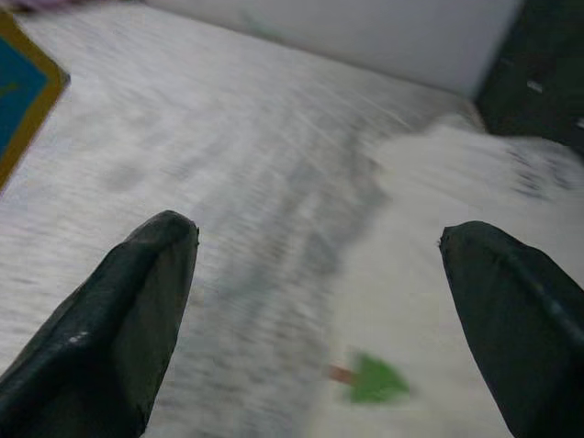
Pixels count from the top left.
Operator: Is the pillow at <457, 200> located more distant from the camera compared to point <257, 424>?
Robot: yep
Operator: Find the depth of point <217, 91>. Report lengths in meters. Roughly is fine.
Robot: 0.86 meters
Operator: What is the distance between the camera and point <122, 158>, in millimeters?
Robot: 574 millimeters
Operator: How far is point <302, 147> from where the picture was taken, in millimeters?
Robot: 726 millimeters
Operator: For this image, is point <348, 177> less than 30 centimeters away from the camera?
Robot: nope
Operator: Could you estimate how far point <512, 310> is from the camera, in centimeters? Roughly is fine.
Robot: 7 centimeters
